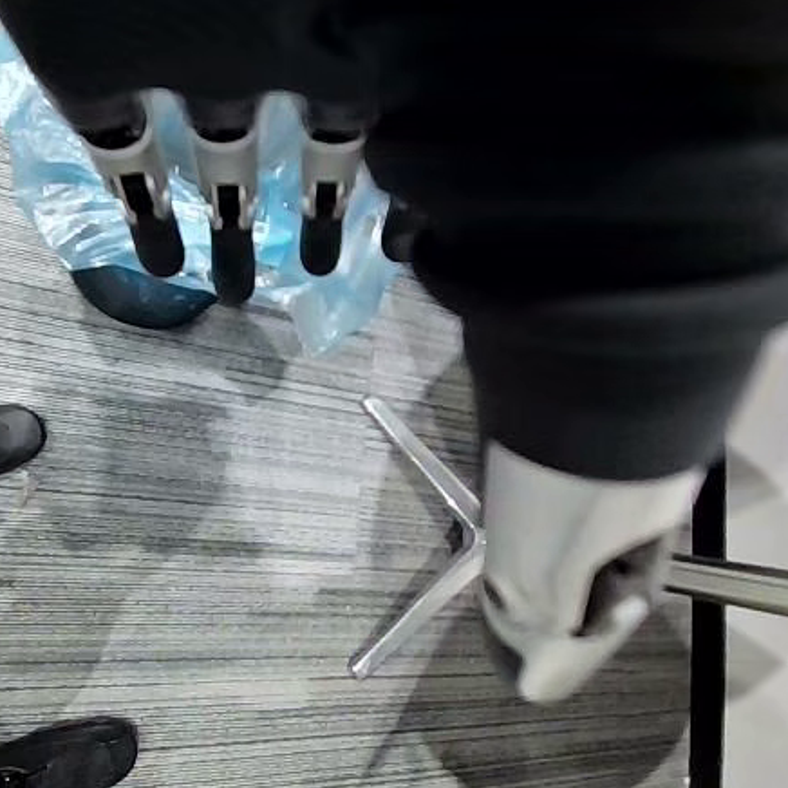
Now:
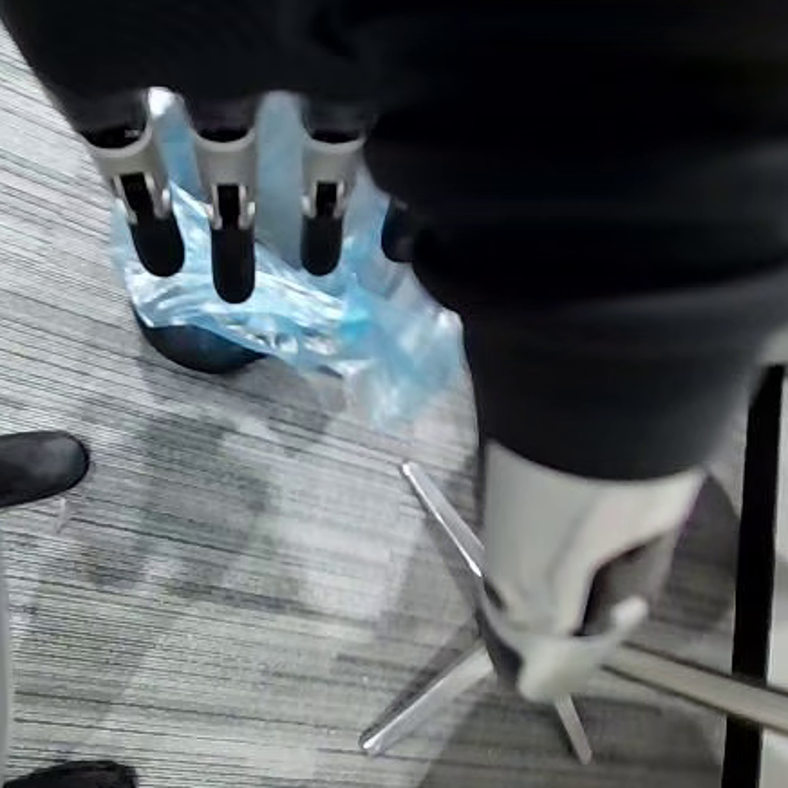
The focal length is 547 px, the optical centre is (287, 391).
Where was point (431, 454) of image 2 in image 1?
[390, 387]
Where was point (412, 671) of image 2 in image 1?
[392, 595]
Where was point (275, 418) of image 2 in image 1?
[232, 368]
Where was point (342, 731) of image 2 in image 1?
[330, 659]
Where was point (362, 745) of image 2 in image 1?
[351, 669]
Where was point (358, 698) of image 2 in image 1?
[343, 627]
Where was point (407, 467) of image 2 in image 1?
[369, 403]
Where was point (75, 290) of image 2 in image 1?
[3, 256]
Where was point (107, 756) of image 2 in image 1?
[104, 711]
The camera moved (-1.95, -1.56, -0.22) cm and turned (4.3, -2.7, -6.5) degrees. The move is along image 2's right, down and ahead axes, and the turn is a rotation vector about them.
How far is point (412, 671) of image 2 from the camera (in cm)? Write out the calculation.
Same point in image 1: (392, 595)
Lens distortion: small
Corrected for the turn = (392, 595) rotated by (-4.3, 2.7, 6.5) degrees = (396, 658)
Parallax in x = 396 − 412 = -16 px
Pixels from centre = 396 − 287 = 109 px
Depth = (focal length × move right − pixels from centre × move ahead) / parallax = (547 × (-1.95) − 109 × (-0.22)) / (-16) = (-1066.65 − (-23.98)) / (-16) = -1042.67 / (-16) = 65.2 cm
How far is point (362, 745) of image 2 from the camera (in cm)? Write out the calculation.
Same point in image 1: (351, 669)
Lens distortion: small
Corrected for the turn = (351, 669) rotated by (-4.3, 2.7, 6.5) degrees = (345, 732)
Parallax in x = 345 − 362 = -17 px
Pixels from centre = 345 − 287 = 58 px
Depth = (focal length × move right − pixels from centre × move ahead) / parallax = (547 × (-1.95) − 58 × (-0.22)) / (-17) = (-1066.65 − (-12.76)) / (-17) = -1053.89 / (-17) = 62.0 cm
